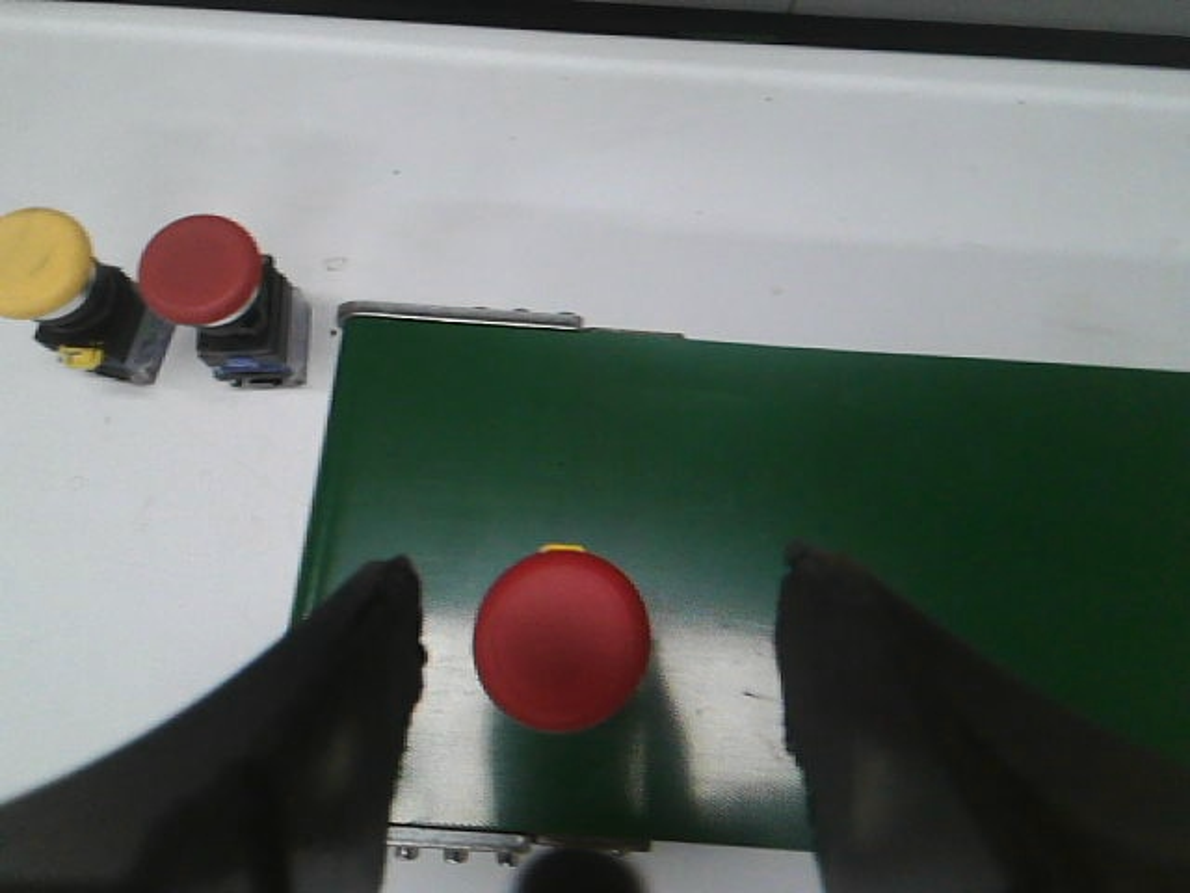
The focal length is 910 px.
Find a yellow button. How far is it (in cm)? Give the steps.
Position in the image: (47, 261)
Edges: (46, 209), (46, 315)
Size in pixels = 315 - 209 = 106 px
Actual size ≈ 3.5 cm
Distance = focal length · actual size / size in pixels = 910 · 3.5 / 106 = 30.0 cm
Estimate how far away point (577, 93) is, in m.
0.40
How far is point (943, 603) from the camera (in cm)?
27.4
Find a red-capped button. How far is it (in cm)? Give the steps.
Position in the image: (199, 265)
Edges: (140, 269), (261, 269)
Size in pixels = 261 - 140 = 121 px
Actual size ≈ 3.7 cm
Distance = focal length · actual size / size in pixels = 910 · 3.7 / 121 = 27.8 cm
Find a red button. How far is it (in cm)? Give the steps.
Position in the image: (564, 618)
Edges: (562, 551), (562, 730)
Size in pixels = 730 - 551 = 179 px
Actual size ≈ 3.5 cm
Distance = focal length · actual size / size in pixels = 910 · 3.5 / 179 = 17.8 cm
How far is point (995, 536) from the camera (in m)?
0.28
